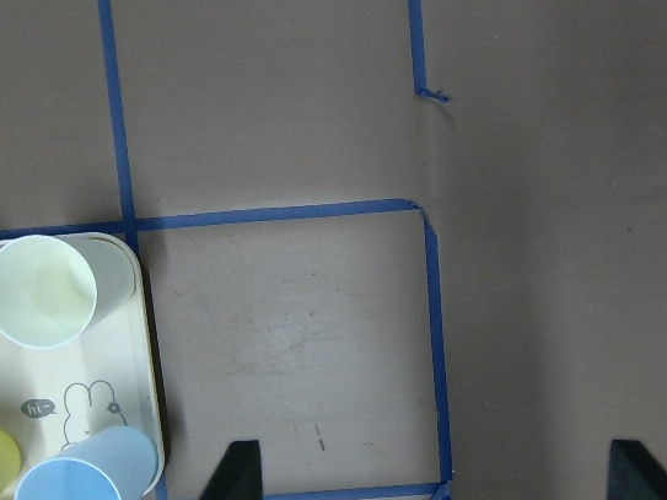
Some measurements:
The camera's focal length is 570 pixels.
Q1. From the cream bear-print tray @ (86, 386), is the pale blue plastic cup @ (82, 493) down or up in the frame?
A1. down

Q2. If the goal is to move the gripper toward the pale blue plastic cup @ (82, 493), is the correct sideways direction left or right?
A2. left

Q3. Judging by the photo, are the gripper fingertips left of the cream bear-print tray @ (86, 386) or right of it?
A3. right

